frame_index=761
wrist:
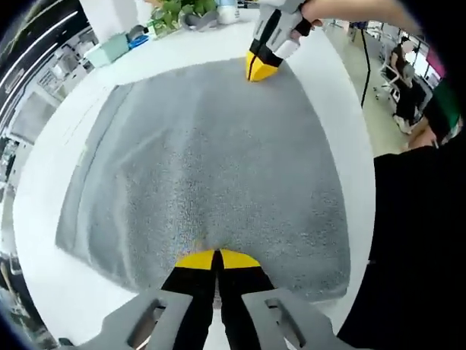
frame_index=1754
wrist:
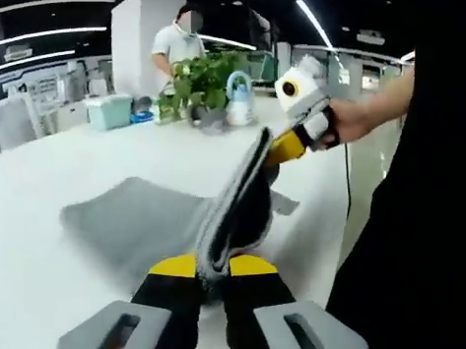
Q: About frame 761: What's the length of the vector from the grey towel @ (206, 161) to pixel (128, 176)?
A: 9.0 centimeters
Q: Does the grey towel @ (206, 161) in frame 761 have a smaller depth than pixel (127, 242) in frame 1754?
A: yes
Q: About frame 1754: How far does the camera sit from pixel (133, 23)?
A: 245.0 centimeters
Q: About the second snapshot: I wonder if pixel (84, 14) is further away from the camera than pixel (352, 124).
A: yes
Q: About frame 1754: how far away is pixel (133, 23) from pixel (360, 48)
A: 569.4 centimeters
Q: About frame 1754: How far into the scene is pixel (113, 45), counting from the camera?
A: 288.9 centimeters
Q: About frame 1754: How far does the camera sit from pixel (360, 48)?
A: 428.3 centimeters
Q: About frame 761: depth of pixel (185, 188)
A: 13.6 centimeters
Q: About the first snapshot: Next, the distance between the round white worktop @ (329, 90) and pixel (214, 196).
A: 24.4 centimeters
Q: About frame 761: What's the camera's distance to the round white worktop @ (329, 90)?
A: 20.2 centimeters
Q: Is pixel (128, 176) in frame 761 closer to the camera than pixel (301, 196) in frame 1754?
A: yes
